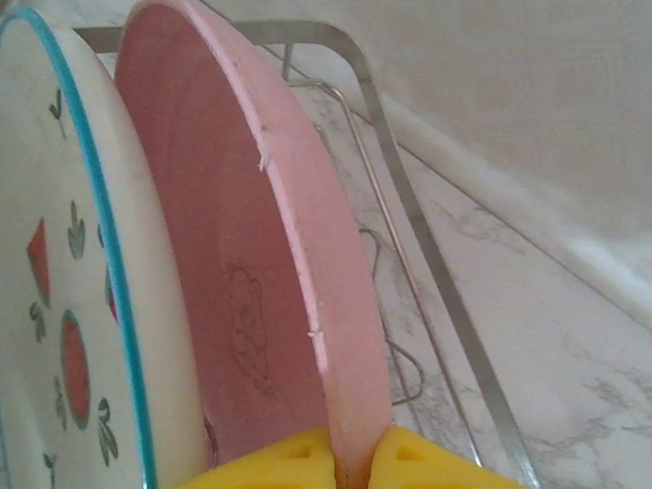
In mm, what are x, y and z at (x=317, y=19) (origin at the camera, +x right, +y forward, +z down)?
(-5, 318, -145)

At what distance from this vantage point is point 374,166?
349 mm

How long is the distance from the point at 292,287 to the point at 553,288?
270 millimetres

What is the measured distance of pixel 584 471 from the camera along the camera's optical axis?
0.298 m

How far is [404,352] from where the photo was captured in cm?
29.8

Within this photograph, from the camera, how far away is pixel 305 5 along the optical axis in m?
0.317

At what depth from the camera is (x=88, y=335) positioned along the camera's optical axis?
0.474 feet

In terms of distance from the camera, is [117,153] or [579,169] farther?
[579,169]

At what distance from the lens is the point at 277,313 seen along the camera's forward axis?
0.492 ft

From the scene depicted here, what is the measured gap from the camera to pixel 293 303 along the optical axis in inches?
5.71

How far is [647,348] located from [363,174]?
0.818ft

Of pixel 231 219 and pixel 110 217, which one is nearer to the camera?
pixel 110 217

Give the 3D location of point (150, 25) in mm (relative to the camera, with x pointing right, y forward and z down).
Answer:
(-47, 136, -59)

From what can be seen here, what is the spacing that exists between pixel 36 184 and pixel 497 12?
224 millimetres

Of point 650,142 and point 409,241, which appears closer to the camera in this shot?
point 650,142

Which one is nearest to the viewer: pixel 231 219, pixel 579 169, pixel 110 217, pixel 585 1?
pixel 110 217

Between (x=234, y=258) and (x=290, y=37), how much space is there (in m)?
0.226

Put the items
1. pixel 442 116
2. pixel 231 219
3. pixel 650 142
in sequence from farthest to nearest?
pixel 442 116 > pixel 650 142 > pixel 231 219

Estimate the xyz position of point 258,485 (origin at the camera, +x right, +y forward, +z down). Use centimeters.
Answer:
(-1.0, 7.0, 3.5)

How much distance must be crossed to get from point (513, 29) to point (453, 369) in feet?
0.655

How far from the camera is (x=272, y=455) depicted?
0.257 feet

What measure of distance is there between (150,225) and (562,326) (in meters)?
0.322

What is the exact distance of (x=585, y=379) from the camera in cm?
32.4
